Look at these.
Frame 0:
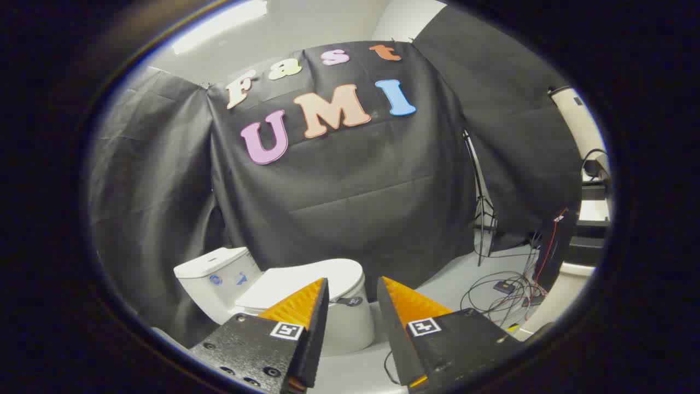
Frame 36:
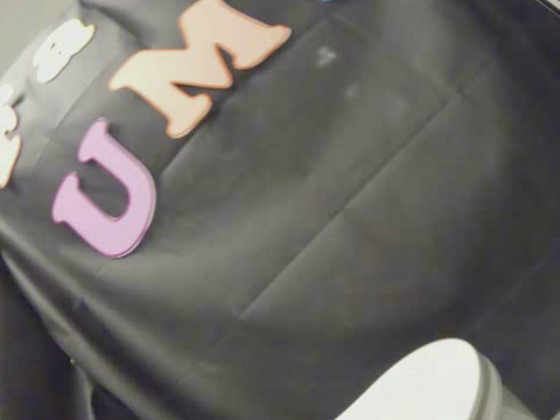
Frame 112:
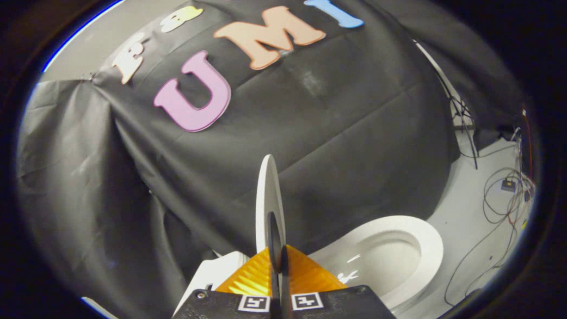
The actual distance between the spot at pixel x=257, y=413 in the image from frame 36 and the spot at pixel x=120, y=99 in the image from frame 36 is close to 910 mm.
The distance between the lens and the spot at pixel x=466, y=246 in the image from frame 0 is 927 mm.
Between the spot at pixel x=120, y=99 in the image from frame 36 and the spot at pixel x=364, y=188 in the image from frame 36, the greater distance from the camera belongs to the spot at pixel x=120, y=99 in the image from frame 36.
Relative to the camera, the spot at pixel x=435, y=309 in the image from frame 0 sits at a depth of 78 mm.
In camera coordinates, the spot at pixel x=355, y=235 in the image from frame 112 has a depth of 427 mm.
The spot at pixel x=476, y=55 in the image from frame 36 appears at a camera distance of 613 mm.
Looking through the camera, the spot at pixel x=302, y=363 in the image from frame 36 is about 656 mm away.
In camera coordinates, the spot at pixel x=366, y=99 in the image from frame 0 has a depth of 810 mm.
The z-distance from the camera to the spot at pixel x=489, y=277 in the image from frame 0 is 568 mm.
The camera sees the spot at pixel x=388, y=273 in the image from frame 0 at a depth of 837 mm.
